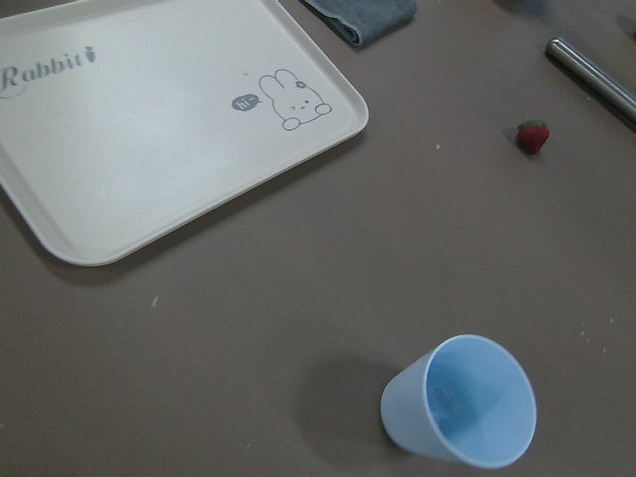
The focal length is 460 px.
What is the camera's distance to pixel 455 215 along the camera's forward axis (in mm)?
443

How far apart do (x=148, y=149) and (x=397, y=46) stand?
12.33 inches

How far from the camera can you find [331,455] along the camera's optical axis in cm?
31.2

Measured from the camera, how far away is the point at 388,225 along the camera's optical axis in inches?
16.21

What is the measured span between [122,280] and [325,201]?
0.175m

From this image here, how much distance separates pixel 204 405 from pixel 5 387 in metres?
0.116

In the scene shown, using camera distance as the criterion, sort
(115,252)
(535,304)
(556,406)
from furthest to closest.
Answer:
(535,304) → (556,406) → (115,252)

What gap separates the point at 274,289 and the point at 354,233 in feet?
0.295

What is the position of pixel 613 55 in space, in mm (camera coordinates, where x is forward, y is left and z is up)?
(685, -440, 277)

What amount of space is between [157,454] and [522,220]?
15.31 inches

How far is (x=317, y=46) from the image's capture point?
0.484 m

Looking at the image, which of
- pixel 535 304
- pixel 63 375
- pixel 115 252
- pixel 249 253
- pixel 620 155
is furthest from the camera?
pixel 620 155

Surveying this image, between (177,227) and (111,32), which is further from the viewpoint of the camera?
(111,32)

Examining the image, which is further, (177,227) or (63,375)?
(177,227)

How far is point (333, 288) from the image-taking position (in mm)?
367

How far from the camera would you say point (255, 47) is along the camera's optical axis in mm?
452

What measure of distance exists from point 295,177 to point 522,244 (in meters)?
0.234

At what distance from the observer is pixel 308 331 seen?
1.132ft

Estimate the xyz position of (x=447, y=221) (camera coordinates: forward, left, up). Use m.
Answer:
(0.436, -0.122, 0.019)

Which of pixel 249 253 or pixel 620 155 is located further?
pixel 620 155

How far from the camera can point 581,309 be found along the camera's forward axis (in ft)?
1.452

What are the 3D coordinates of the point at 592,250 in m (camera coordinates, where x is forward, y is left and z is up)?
(0.483, -0.287, -0.010)

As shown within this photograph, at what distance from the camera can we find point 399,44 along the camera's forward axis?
0.529 m
